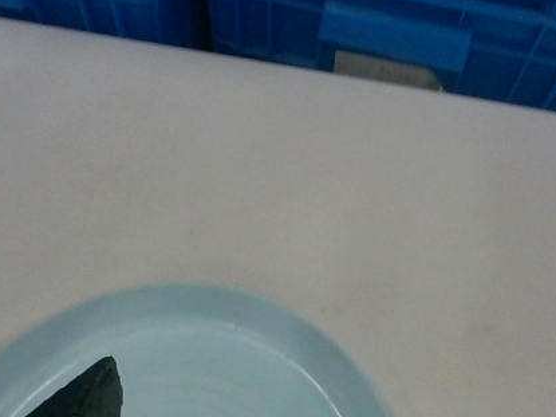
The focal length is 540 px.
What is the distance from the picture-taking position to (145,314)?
0.250 meters

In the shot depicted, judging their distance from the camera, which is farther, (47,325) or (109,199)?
(109,199)

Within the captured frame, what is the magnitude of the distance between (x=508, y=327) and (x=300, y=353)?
0.105 m

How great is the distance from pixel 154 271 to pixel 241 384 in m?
0.075

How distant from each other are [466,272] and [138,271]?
0.170 meters

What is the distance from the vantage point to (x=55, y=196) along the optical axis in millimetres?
303

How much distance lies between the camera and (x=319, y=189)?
314mm

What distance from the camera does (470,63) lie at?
0.391 m

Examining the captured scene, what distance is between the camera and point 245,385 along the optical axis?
0.229 metres

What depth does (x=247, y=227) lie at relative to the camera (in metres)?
0.293

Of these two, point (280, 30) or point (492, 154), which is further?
point (280, 30)

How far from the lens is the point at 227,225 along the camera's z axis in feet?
0.958

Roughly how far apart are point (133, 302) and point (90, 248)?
44mm

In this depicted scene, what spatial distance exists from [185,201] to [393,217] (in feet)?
0.384

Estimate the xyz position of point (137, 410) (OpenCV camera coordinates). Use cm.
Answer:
(-5.9, 8.5, 22.0)

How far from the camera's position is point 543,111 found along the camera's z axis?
0.372 metres

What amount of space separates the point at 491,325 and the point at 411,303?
4.0cm

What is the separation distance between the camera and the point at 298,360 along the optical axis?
0.237 m

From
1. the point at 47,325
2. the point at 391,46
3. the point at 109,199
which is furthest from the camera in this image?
the point at 391,46

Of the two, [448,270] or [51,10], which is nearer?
[448,270]

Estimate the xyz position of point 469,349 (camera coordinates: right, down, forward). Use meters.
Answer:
(0.091, 0.067, 0.247)

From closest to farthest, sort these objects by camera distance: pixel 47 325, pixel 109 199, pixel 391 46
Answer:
pixel 47 325 < pixel 109 199 < pixel 391 46

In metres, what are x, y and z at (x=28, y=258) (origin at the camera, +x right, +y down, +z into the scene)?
(-0.126, 0.025, 0.273)
